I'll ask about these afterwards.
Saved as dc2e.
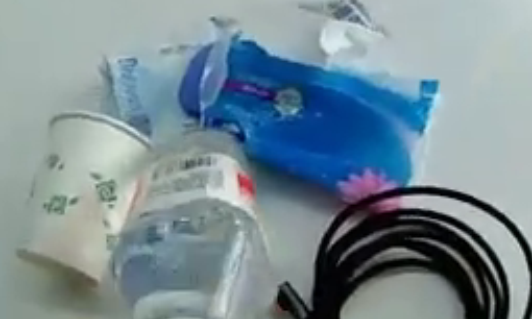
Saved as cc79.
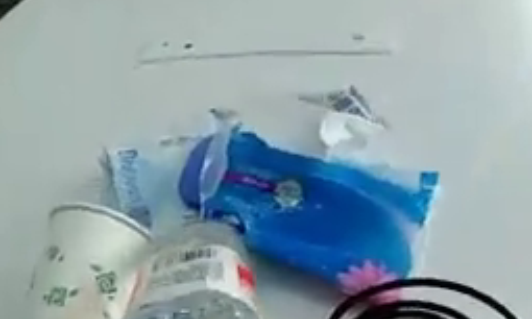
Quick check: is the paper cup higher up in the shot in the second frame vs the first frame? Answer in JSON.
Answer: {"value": "no"}
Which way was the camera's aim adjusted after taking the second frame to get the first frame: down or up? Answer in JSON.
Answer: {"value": "down"}
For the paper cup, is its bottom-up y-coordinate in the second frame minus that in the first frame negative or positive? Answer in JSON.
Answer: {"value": "negative"}
